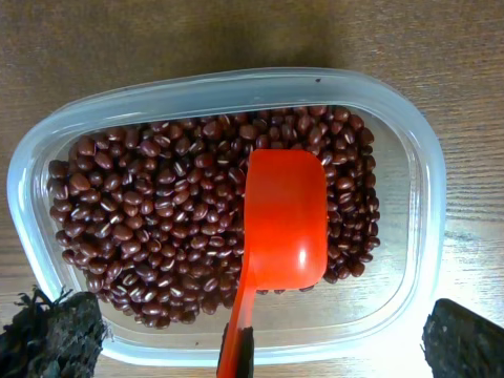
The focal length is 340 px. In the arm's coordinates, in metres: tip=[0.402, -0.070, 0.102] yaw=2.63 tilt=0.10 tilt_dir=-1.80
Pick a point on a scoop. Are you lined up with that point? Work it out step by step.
Scoop: at (286, 184)
Where the gripper would land: (270, 255)
Gap right in the image ≈ 0.006 m
Gap up in the image ≈ 0.024 m
Image right, in the arm's axes = (cos(yaw), sin(yaw)) = (cos(2.63), sin(2.63)) = (-0.872, 0.490)
Image up, in the arm's axes = (-sin(yaw), cos(yaw)) = (-0.490, -0.872)
Move = gap right × image right + gap up × image up = 0.006 × (-0.872, 0.490) + 0.024 × (-0.490, -0.872) = (-0.017, -0.018) m
Target = tip + move = (0.402, -0.070) + (-0.017, -0.018) = (0.385, -0.088) m
Length of the move = √((-0.017)² + (-0.018)²) = 0.025 m
Lined up (within 0.02 m)? 0.025 ≥ 0.02, so no
